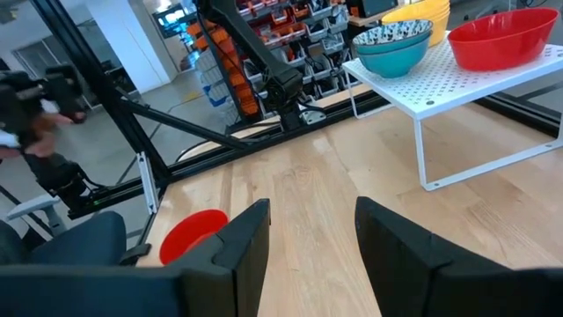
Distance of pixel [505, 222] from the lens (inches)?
13.5

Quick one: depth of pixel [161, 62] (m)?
4.813

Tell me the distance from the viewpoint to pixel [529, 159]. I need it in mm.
409

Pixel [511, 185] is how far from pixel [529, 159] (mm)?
64

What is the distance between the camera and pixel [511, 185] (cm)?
38.3

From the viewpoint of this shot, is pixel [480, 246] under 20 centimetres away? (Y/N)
N

